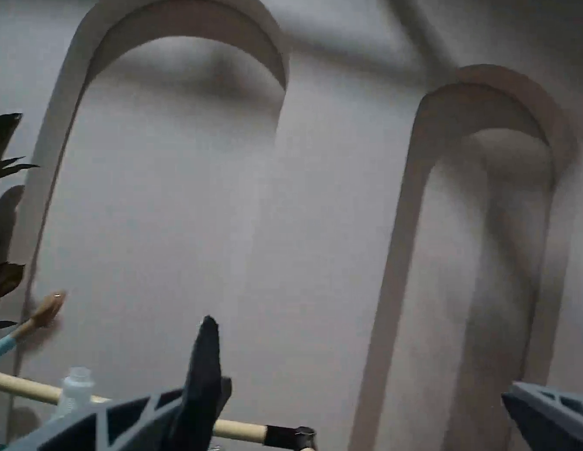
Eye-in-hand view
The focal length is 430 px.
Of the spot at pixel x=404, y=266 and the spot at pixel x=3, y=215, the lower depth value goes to the spot at pixel x=3, y=215.
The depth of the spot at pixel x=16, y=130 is 1.51 meters.
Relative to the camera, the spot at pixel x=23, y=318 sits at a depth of 1.62 meters.
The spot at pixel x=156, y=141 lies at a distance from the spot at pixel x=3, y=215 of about 0.60 meters.
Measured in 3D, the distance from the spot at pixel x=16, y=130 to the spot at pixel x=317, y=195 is 1.08 meters.
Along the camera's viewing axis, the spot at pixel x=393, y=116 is 1.61 meters out.
